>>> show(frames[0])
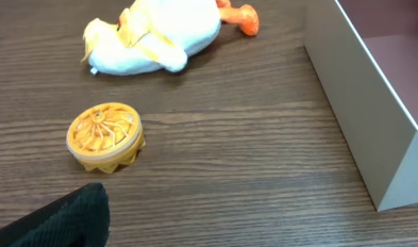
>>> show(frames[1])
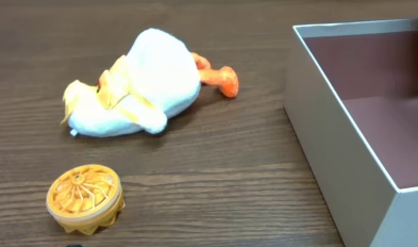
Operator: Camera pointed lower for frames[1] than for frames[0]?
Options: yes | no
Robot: no
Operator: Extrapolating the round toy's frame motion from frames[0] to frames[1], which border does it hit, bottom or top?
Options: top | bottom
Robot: bottom
